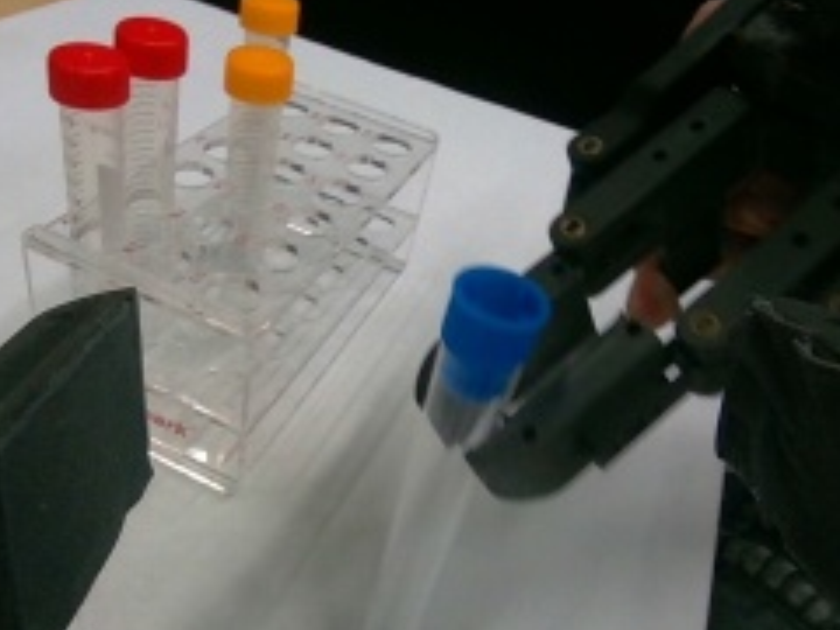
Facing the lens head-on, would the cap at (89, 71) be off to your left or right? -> Right
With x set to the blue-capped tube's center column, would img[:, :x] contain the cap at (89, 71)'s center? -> Yes
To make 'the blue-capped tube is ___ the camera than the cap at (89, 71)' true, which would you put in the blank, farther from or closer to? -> Closer to
